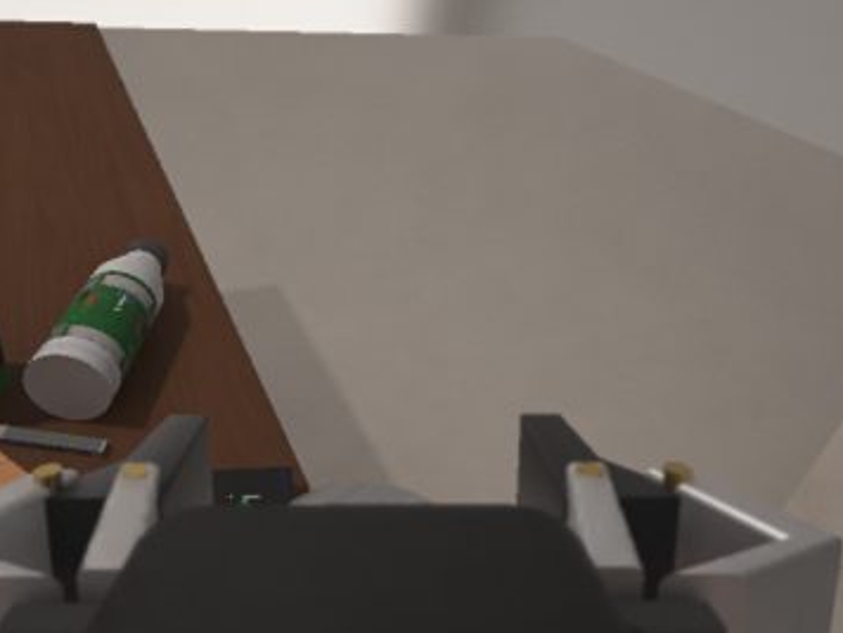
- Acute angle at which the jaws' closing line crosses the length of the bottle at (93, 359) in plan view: 88°
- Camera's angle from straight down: 55°
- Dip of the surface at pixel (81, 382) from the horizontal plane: 90°
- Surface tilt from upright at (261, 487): 90°
